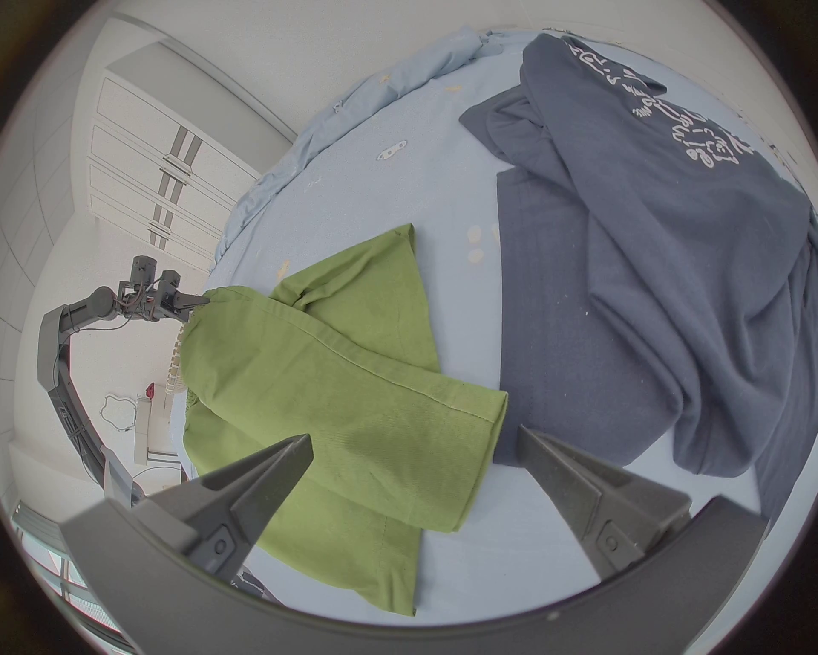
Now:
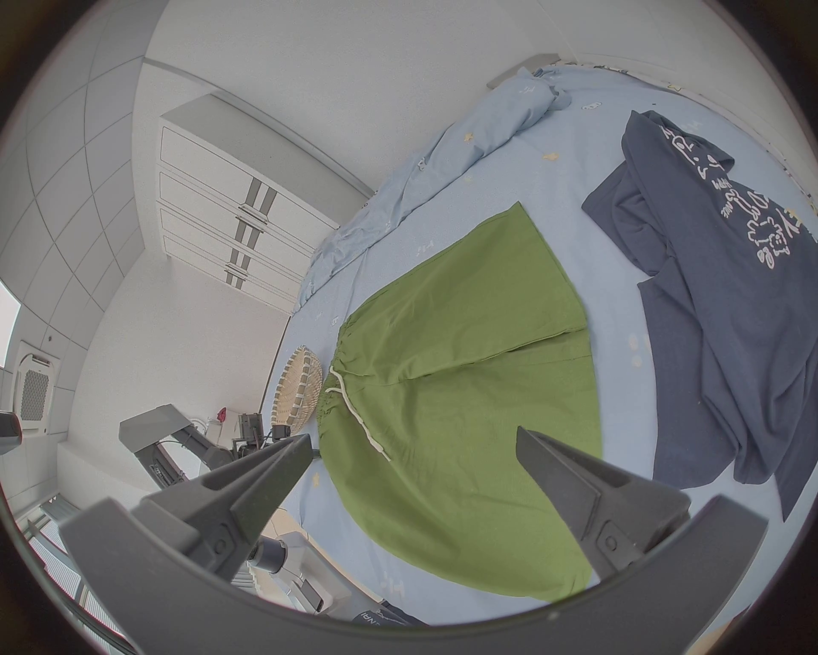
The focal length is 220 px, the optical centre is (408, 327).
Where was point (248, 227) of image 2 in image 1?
[172, 179]
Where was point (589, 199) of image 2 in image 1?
[468, 111]
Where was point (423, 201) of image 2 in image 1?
[330, 142]
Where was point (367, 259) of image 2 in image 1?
[271, 205]
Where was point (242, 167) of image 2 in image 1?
[171, 115]
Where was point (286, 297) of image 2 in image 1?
[211, 257]
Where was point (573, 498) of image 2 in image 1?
on the gripper
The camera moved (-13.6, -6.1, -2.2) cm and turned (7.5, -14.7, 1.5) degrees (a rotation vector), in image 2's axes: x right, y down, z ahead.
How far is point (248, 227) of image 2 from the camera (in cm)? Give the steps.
In image 1: (172, 179)
Lens distortion: too large to triangulate
Depth by eye ≈ 134.1 cm
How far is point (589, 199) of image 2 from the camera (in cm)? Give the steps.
In image 1: (468, 111)
Lens distortion: too large to triangulate
Depth by eye ≈ 22.9 cm
